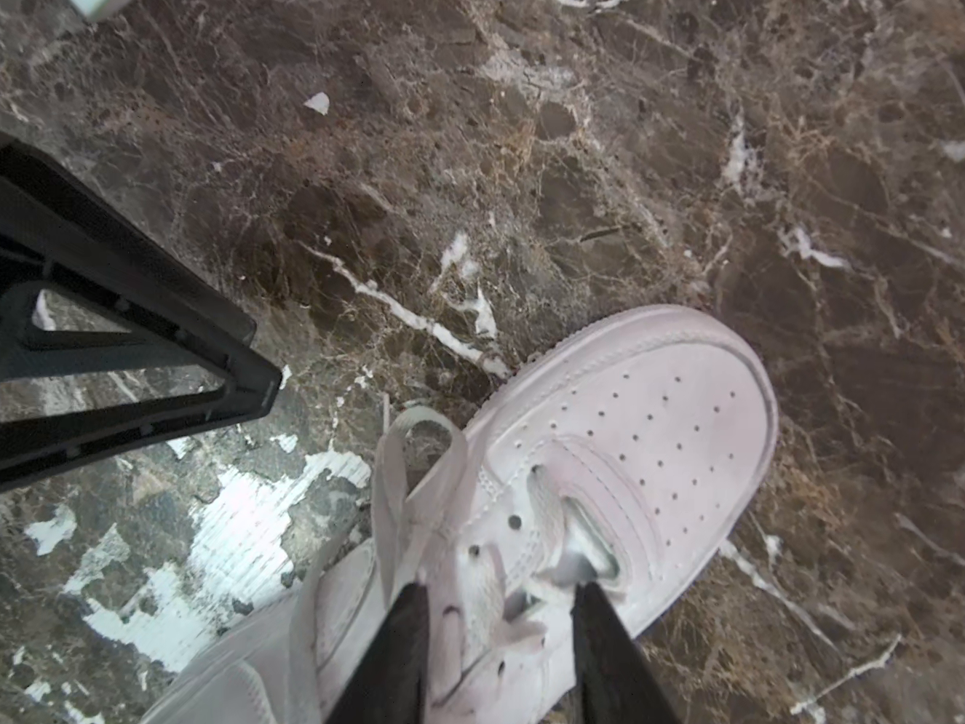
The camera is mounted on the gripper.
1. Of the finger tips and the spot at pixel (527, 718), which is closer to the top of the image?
the finger tips
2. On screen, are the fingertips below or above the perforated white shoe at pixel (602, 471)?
below
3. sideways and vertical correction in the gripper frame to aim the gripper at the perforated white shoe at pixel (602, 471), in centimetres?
right by 3.7 cm; down by 3.0 cm
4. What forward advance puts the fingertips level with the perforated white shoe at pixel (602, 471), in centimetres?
approx. 7.0 cm
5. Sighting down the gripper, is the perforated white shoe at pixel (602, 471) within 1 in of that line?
no
